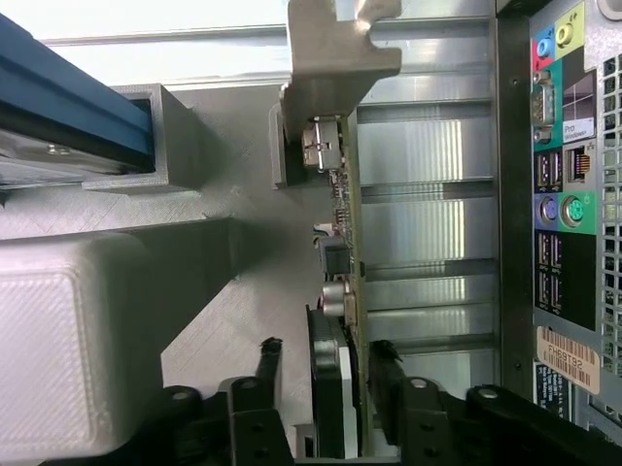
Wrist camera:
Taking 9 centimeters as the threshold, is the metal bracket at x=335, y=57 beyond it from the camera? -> no
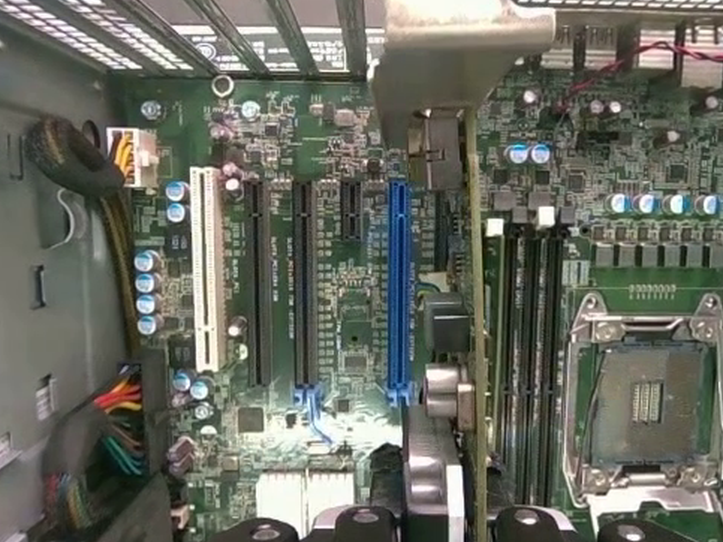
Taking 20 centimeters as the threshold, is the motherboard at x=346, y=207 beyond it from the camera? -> yes
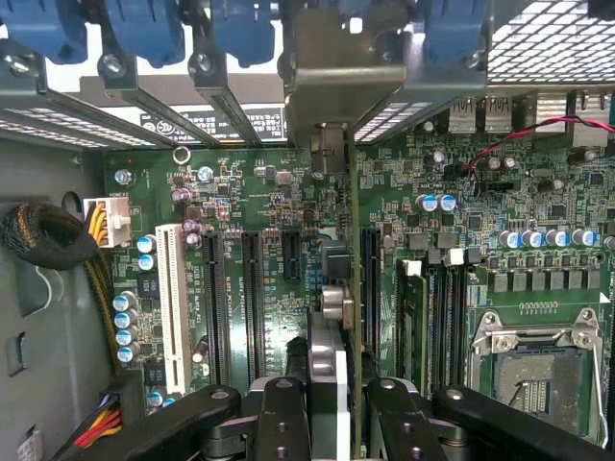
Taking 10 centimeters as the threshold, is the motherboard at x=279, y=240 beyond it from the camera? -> yes
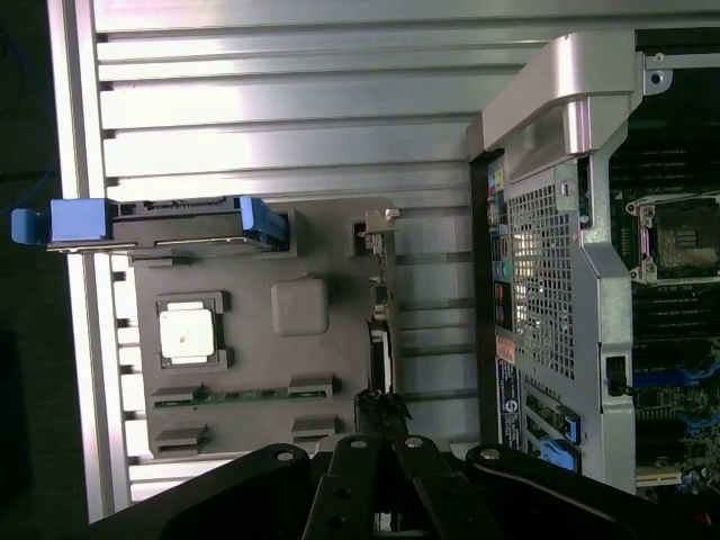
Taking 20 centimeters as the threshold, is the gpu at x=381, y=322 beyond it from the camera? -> yes
